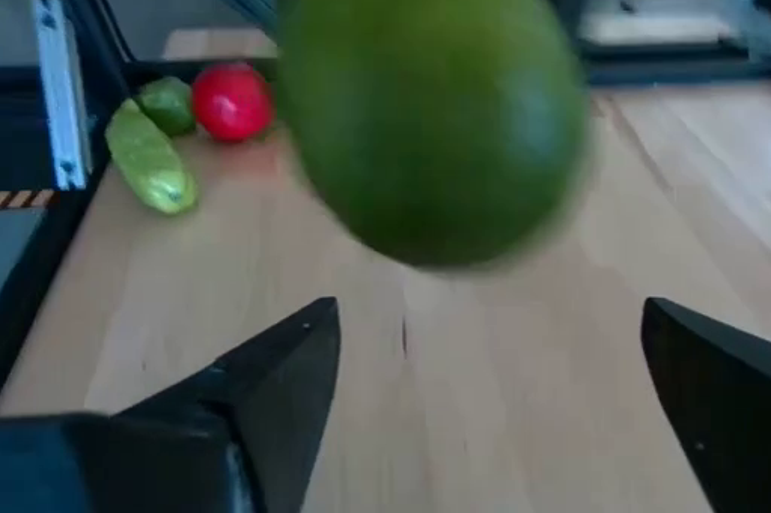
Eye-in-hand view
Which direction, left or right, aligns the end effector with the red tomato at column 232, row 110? Left.
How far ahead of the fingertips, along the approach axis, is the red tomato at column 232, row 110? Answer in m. 0.343 meters.
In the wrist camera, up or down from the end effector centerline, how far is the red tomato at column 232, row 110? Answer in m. Up 0.017 meters.
